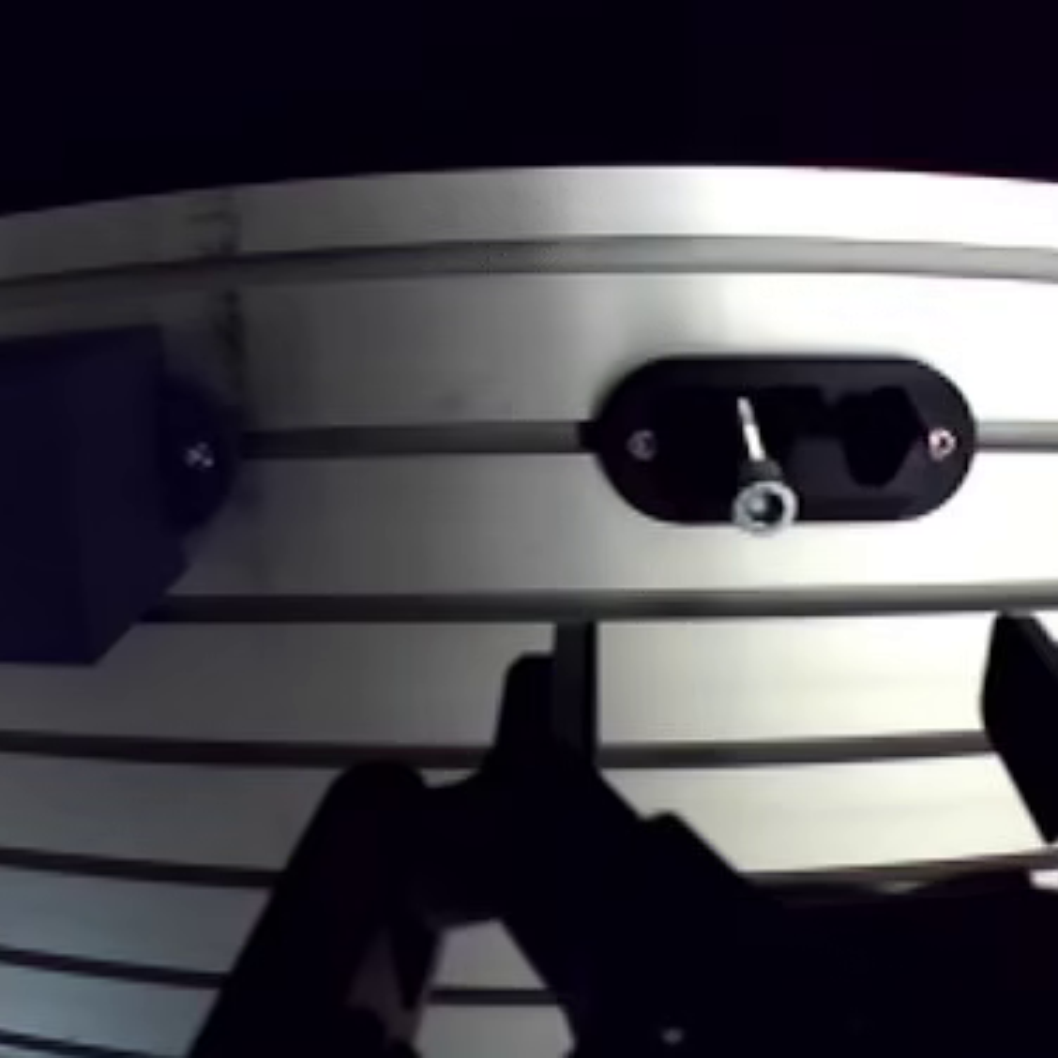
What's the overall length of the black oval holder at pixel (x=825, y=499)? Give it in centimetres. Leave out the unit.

10.9

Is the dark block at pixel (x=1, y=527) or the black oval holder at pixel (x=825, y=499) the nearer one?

dark block

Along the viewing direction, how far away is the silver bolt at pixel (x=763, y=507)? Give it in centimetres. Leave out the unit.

25.1

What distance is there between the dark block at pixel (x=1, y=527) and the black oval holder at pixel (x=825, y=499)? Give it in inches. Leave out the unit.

8.4

